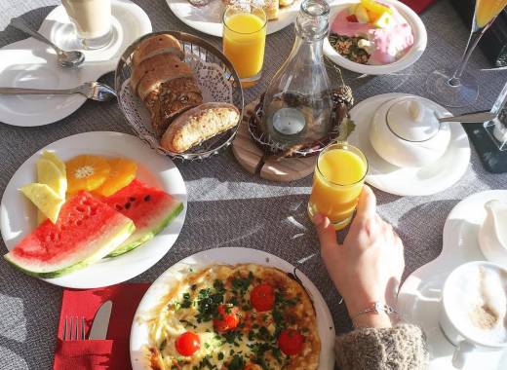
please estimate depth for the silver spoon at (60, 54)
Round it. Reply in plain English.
In camera coordinates, the silver spoon at (60, 54) has a depth of 47 inches.
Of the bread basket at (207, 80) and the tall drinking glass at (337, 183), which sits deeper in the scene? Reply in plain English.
Of the bread basket at (207, 80) and the tall drinking glass at (337, 183), the one farther from the camera is the bread basket.
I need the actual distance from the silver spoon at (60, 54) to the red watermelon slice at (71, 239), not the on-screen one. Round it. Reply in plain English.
distance from the silver spoon at (60, 54) to the red watermelon slice at (71, 239) is roughly 13 inches
